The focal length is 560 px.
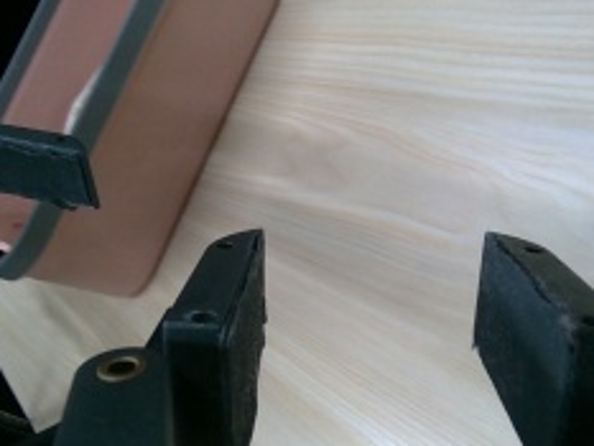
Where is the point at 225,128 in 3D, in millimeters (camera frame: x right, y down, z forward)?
(-48, -63, 376)

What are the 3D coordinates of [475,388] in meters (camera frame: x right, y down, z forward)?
(0.065, 0.060, 0.198)

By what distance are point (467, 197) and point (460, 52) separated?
0.077 meters

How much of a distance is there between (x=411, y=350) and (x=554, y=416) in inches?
6.02

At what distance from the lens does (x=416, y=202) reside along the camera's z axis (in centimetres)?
24.6

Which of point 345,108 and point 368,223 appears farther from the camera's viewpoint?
point 345,108

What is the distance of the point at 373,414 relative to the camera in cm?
22.2

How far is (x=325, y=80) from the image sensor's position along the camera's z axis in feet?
1.058

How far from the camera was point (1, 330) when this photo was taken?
0.528 meters

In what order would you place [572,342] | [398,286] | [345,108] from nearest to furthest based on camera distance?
[572,342] → [398,286] → [345,108]

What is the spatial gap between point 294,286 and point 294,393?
0.053 metres

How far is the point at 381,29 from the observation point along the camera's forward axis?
12.00 inches

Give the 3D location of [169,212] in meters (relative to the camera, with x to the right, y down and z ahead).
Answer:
(-0.082, -0.006, 0.363)

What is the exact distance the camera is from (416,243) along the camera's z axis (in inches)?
9.38

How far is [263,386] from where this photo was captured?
26.9 cm

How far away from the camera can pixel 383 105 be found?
0.282m

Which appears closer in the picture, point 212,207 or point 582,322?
point 582,322

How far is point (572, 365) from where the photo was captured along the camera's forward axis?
0.221ft

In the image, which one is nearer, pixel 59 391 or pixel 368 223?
pixel 368 223

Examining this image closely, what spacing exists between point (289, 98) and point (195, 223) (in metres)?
0.100

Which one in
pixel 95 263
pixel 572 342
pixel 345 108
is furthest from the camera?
pixel 95 263

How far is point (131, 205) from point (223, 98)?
93 mm

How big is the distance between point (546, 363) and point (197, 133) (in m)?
0.316
